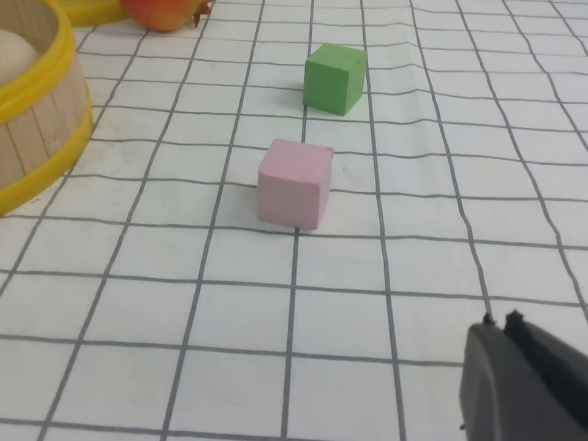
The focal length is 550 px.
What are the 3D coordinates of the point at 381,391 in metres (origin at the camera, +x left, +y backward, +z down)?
(-0.037, -0.235, 0.072)

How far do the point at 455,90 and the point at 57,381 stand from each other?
0.335 meters

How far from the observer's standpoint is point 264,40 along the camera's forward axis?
0.484 meters

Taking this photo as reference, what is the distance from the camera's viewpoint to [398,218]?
31.7 cm

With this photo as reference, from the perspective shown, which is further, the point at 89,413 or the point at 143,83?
the point at 143,83

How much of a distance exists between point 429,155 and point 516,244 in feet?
0.286

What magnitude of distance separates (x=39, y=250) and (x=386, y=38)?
0.337 metres

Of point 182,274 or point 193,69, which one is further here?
point 193,69

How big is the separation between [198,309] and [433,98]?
0.814ft

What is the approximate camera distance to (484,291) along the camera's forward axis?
27.7cm

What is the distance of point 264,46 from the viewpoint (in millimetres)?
476

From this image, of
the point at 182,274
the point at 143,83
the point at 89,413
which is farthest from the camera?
the point at 143,83

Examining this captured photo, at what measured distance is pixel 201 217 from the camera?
0.317 m

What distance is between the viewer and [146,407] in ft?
0.749

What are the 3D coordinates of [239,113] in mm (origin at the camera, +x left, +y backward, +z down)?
(39, -400, -77)

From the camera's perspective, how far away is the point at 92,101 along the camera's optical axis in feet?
1.349

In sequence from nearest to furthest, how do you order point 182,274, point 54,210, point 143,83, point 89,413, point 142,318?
point 89,413 < point 142,318 < point 182,274 < point 54,210 < point 143,83

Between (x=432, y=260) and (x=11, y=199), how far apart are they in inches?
9.36

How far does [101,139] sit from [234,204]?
0.116m

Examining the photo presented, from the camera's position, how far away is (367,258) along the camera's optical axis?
29.3 centimetres

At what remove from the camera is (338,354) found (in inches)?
9.78

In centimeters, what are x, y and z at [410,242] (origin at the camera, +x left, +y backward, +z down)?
(-6.3, -30.2, 1.2)
